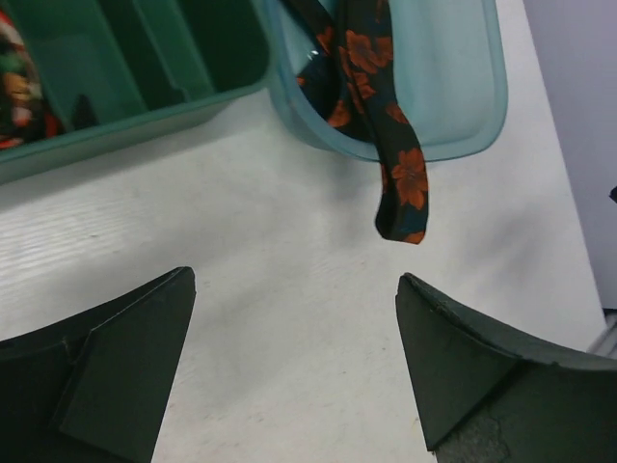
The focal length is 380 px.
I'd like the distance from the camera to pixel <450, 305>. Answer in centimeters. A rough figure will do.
10
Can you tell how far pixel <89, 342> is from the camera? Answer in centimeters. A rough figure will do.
8
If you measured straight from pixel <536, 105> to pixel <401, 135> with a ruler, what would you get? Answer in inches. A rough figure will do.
15
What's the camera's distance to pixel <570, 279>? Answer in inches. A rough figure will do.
22
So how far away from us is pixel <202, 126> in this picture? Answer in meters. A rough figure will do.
0.28
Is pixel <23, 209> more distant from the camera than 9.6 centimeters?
Yep.
